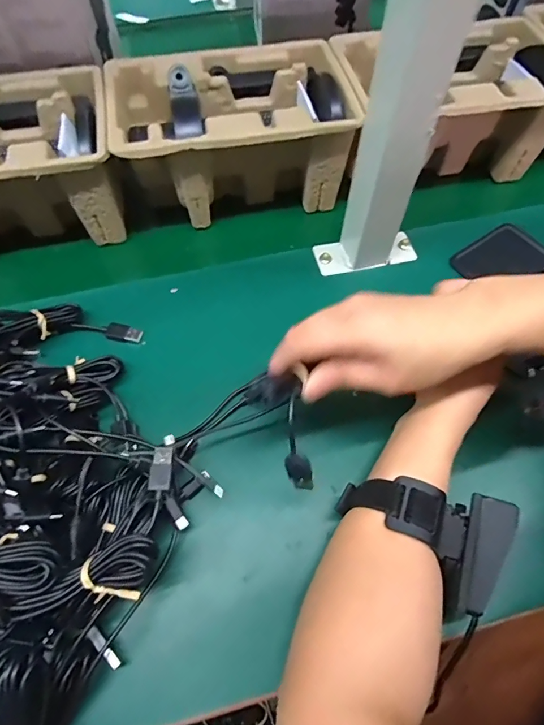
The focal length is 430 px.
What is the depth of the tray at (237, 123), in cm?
44.6
